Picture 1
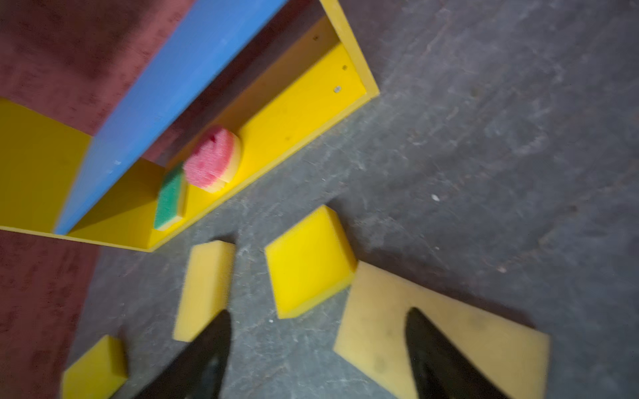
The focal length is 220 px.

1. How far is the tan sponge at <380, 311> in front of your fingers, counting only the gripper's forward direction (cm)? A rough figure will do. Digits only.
5
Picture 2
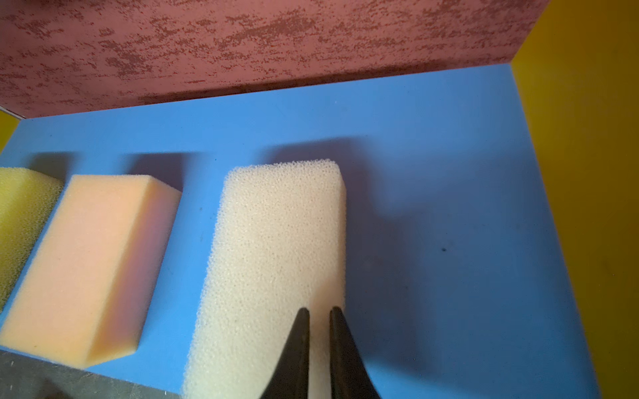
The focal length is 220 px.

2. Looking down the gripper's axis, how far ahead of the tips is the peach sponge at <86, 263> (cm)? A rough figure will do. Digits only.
4
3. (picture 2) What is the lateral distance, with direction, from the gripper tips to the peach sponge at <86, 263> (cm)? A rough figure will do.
left by 13
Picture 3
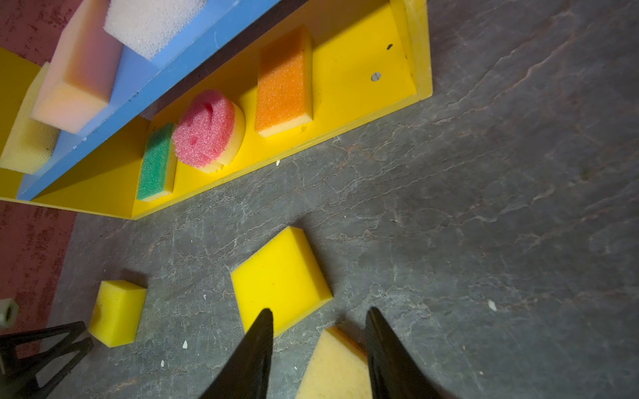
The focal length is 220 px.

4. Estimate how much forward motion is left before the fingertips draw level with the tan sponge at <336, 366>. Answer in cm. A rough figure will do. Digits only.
3
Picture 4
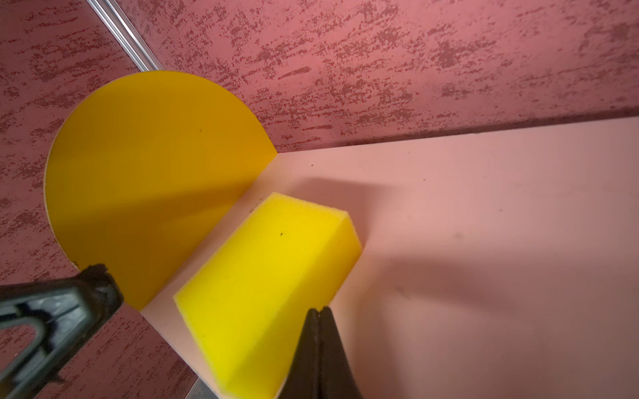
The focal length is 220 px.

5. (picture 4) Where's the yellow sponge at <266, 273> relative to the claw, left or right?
left
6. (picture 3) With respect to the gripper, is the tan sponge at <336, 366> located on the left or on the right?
right
